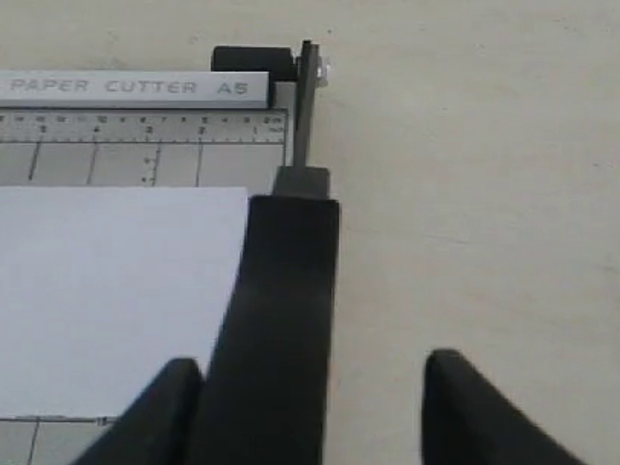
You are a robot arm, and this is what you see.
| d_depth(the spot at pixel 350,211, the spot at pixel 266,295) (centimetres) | 26.5 |
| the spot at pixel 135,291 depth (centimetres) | 32.5 |
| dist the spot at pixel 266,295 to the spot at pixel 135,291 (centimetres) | 22.0 |
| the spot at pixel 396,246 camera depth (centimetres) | 37.1 |
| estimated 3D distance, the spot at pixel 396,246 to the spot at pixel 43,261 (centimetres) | 16.4 |
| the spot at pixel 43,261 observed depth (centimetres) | 33.4 |
